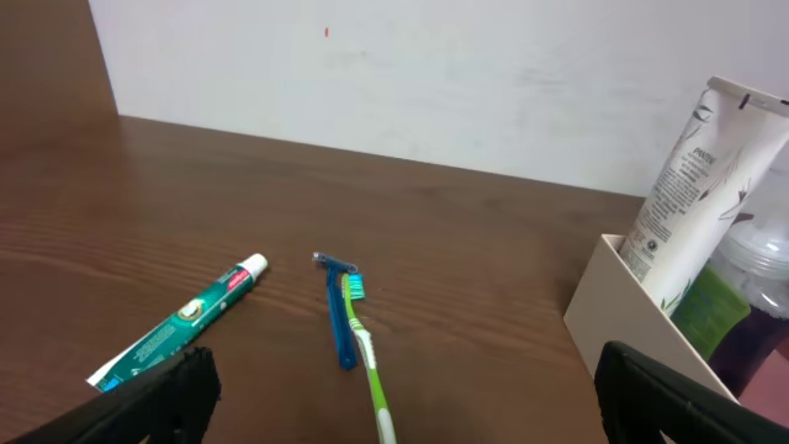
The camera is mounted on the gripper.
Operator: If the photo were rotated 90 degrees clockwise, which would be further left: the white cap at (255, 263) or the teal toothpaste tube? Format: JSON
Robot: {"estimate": "the teal toothpaste tube"}
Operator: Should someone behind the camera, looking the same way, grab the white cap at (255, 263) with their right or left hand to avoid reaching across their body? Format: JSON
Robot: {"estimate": "left"}
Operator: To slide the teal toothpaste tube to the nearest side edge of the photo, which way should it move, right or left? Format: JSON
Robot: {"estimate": "left"}
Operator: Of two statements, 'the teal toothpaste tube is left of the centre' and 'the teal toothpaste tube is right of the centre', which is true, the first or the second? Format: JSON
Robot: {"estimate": "the first"}
